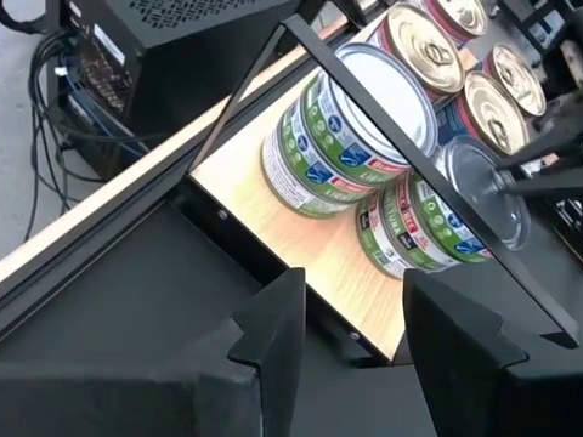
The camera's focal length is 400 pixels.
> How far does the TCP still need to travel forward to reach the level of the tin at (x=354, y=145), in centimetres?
12.8 centimetres from the fingertips.
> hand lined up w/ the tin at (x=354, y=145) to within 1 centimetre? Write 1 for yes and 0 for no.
0
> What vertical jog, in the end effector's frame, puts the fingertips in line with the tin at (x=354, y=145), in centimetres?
You'd move 2.1 centimetres up.
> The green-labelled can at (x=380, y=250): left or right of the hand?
That's right.
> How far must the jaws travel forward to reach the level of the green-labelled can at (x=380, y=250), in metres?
I'd say 0.168 metres.
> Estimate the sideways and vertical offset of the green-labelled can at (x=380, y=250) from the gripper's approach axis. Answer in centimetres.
Shift 3.3 centimetres right and 6.2 centimetres down.
